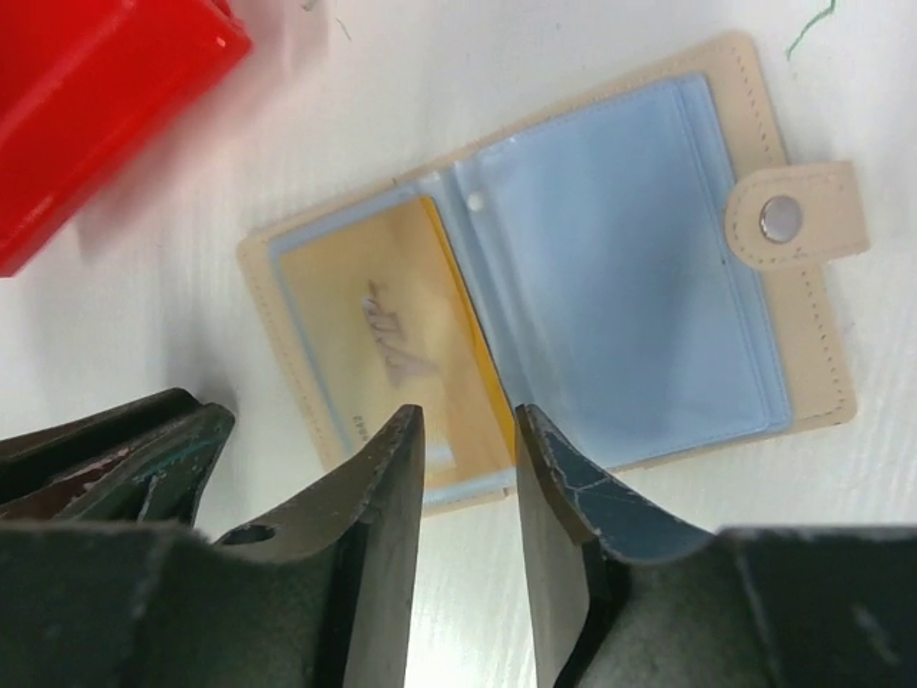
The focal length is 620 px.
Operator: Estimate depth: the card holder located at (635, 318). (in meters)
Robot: 0.174
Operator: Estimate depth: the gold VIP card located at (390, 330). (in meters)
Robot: 0.194
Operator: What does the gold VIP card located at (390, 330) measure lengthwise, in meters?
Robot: 0.086
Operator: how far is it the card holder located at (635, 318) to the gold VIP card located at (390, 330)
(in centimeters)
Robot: 7.4
